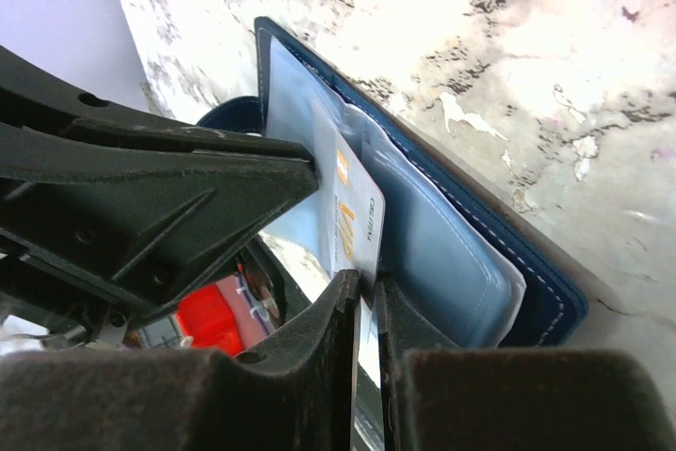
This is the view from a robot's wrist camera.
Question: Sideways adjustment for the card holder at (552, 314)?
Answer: right 0.043 metres

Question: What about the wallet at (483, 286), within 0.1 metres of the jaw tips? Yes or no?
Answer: yes

